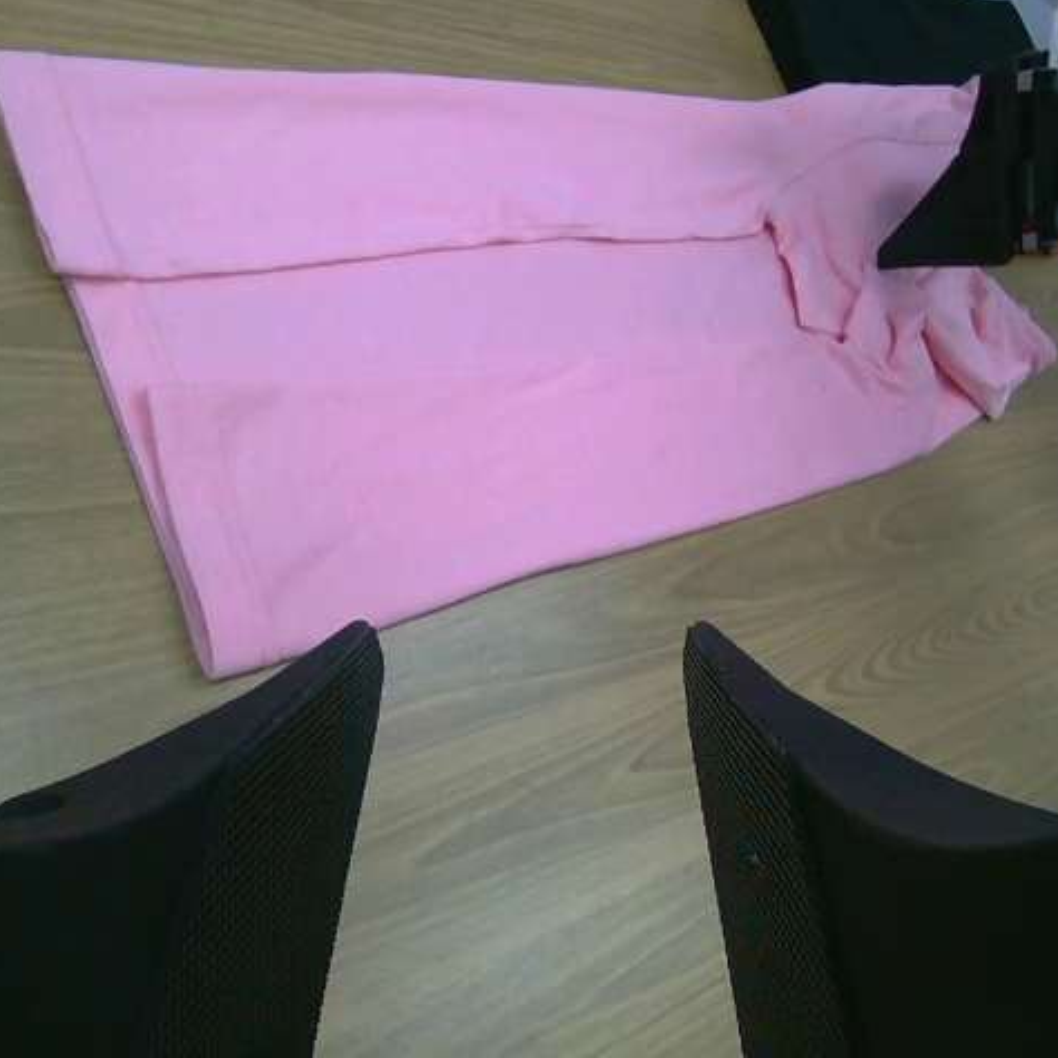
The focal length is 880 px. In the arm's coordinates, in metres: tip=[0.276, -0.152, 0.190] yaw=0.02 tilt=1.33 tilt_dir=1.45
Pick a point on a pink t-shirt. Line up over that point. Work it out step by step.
Pink t-shirt: pixel (440, 338)
Spot straight below the gripper: (283, 765)
Error right in the image ~ 0.045 m
Error up in the image ~ 0.185 m
Image right, in the arm's axes = (cos(yaw), sin(yaw)) = (cos(0.02), sin(0.02)) = (1.000, 0.020)
Image up, in the arm's axes = (-sin(yaw), cos(yaw)) = (-0.020, 1.000)
Move = error right * image right + error up * image up = 0.045 * (1.000, 0.020) + 0.185 * (-0.020, 1.000) = (0.041, 0.186) m
New position = tip + move = (0.276, -0.152) + (0.041, 0.186) = (0.317, 0.034) m
Distance to move = sqrt(0.041**2 + 0.186**2) = 0.190 m
Already lined up (within 0.02 m)? 0.190 >= 0.02, so no
